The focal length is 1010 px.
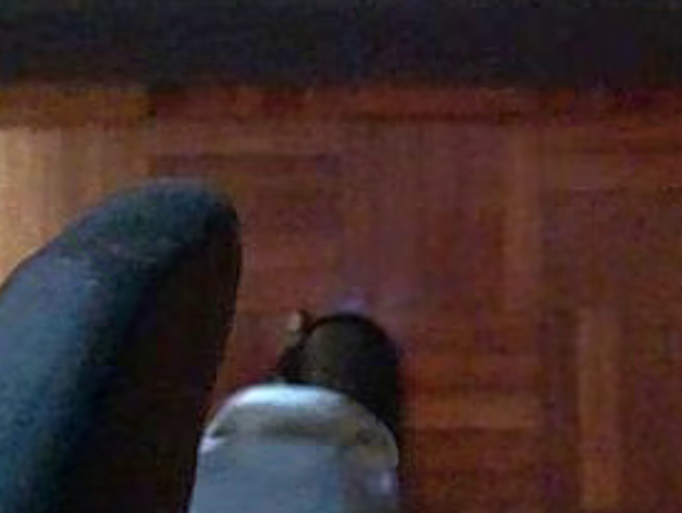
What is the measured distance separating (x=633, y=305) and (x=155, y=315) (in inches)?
24.09

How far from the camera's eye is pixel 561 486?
672 mm

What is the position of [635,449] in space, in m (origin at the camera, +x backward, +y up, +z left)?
(-0.664, -0.131, -0.198)

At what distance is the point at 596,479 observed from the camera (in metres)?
0.67

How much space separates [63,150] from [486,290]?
0.967ft

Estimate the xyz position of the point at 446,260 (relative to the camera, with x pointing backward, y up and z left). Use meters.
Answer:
(-0.661, -0.003, -0.070)

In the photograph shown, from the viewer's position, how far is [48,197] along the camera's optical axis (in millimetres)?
686

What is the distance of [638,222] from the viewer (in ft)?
2.13

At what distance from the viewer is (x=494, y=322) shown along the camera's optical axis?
0.66 m

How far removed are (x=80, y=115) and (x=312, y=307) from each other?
199 mm

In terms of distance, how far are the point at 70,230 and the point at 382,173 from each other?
1.920ft

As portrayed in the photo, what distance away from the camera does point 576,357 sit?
26.08 inches

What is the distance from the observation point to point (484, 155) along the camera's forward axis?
2.154ft

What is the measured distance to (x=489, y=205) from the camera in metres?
0.66

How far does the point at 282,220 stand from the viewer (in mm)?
670

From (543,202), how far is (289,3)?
0.28 m

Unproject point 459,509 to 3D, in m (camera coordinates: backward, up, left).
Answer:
(-0.675, -0.168, -0.079)

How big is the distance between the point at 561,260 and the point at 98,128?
319 mm
